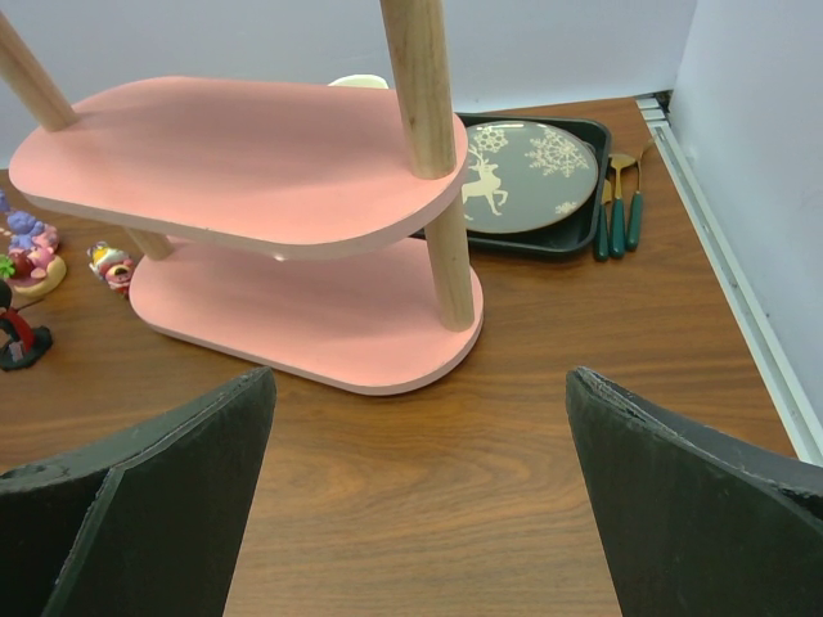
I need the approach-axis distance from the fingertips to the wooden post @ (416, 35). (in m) Around 0.185 meters forward.
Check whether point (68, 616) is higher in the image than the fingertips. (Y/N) N.
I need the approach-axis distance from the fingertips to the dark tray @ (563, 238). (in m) Around 0.319 meters forward.
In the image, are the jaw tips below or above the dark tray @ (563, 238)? In the image, the jaw tips are below the dark tray @ (563, 238).
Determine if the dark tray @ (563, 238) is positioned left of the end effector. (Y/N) N
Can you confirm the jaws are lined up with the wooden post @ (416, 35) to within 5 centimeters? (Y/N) Y
